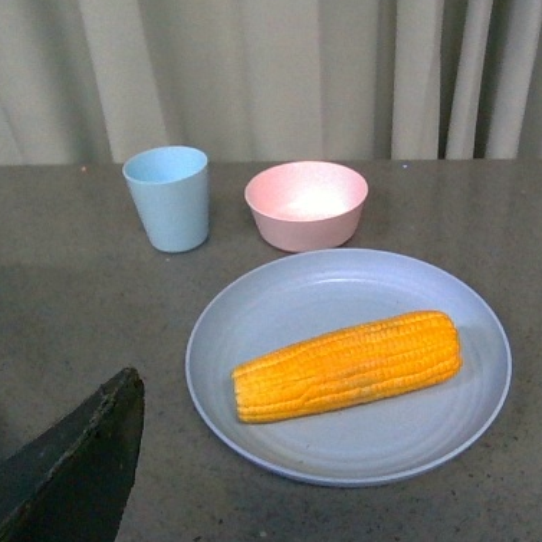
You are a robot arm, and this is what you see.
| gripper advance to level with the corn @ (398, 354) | 21.3 cm. |
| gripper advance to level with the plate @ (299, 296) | 31.9 cm. |
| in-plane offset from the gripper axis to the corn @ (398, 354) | Right by 3.5 cm, down by 17.3 cm. |
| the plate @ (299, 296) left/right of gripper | Left. |
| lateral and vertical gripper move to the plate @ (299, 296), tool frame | Left by 3.5 cm, down by 20.1 cm. |
